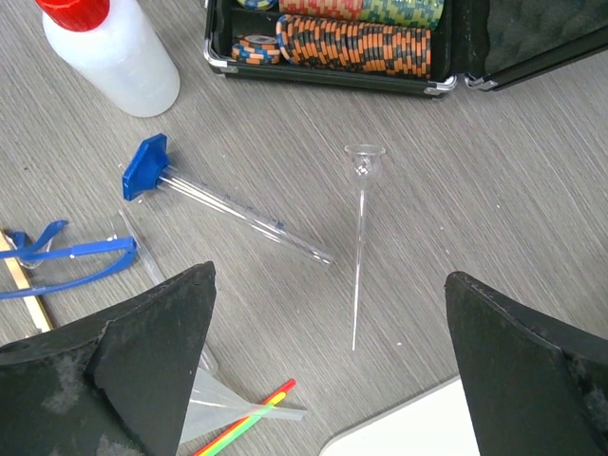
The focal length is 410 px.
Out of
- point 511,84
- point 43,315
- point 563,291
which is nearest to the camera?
point 511,84

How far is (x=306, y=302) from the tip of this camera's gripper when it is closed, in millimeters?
206

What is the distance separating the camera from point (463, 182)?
36.1 cm

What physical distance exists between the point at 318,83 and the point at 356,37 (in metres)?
0.048

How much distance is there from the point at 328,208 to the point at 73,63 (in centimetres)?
20.6

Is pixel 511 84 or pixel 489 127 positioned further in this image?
pixel 489 127

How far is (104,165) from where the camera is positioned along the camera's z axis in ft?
1.164

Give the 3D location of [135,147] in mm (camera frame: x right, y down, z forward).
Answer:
(-141, -67, 357)

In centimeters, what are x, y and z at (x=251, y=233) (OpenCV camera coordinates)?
(-4.4, 0.4, 35.3)

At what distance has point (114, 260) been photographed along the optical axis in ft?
1.143

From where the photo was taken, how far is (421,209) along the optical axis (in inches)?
14.12

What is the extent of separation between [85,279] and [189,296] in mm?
256

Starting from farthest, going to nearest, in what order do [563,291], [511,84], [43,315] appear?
[563,291] → [43,315] → [511,84]

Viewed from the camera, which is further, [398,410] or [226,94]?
[226,94]

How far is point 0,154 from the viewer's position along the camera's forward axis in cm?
35.3

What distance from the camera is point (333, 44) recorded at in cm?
32.5

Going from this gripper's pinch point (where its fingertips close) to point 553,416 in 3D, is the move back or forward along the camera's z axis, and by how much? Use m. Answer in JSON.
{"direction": "back", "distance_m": 0.077}

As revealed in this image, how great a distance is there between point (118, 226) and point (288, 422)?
0.214 metres

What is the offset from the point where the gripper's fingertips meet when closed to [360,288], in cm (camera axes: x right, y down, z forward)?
(4.0, 3.5, 20.2)

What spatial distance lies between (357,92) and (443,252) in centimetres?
16.2

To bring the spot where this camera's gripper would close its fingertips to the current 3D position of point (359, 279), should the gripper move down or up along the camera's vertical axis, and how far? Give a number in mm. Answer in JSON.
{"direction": "down", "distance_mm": 27}

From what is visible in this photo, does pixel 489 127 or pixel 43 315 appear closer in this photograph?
pixel 43 315

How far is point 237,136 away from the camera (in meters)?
0.360

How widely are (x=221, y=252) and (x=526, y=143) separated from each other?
29.3 centimetres

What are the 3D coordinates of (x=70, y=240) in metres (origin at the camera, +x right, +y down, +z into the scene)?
(-0.189, 0.011, 0.349)

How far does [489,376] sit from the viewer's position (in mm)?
102

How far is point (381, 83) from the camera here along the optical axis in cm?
33.2
